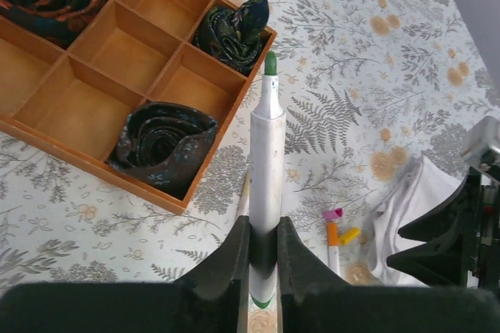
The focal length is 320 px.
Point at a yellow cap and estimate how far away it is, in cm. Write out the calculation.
Location: (350, 234)
Endpoints: (338, 243), (358, 229)
Apparent span = √((358 − 338)² + (243 − 229)²) = 24 px
Actual span ≈ 3.3 cm
Depth = focal length × actual span / apparent span = 320 × 3.3 / 24 = 44.0 cm
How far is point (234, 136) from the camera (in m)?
0.407
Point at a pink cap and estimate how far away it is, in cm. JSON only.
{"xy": [332, 214], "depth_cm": 40.7}
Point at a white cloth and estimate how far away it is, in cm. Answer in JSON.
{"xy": [426, 186], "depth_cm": 46.4}
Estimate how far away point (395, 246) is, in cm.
42.9
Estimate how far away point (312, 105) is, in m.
0.465
